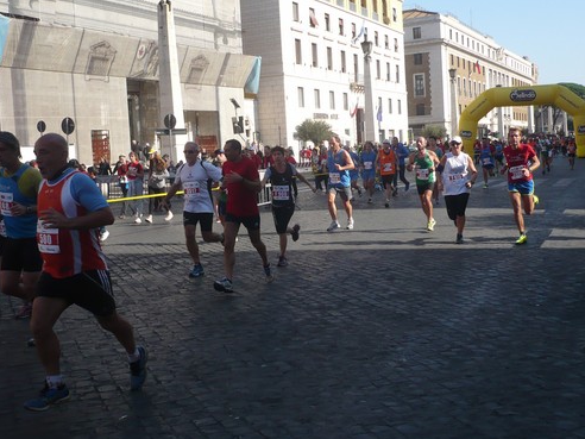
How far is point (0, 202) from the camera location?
22.8 feet

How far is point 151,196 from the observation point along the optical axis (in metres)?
18.5

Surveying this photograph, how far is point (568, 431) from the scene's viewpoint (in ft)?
13.8

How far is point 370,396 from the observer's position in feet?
16.0

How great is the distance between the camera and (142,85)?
40614 millimetres

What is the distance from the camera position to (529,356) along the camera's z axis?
5705mm

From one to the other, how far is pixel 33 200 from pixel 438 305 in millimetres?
3890

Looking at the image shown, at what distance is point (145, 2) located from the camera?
124 ft

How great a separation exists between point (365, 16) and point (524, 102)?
27.8 metres

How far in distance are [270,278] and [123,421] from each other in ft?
16.3

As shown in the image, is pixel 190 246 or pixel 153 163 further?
pixel 153 163

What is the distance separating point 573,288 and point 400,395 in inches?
159

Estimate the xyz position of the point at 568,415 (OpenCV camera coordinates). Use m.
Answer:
(1.57, 1.12, 4.44)

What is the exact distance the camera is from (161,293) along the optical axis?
29.2 ft

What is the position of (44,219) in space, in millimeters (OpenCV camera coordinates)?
(-1514, 0, 4751)

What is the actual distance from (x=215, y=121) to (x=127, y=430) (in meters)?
40.9

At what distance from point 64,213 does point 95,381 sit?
1.30 metres

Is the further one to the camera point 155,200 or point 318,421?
point 155,200

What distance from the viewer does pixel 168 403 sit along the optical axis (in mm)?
4910

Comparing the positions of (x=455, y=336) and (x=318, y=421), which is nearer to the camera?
(x=318, y=421)

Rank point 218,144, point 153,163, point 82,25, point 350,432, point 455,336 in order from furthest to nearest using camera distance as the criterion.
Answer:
point 218,144
point 82,25
point 153,163
point 455,336
point 350,432

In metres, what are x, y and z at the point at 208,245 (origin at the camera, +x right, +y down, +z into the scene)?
(-1.46, 0.46, 13.56)

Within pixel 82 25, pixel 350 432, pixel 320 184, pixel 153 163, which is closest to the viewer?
pixel 350 432
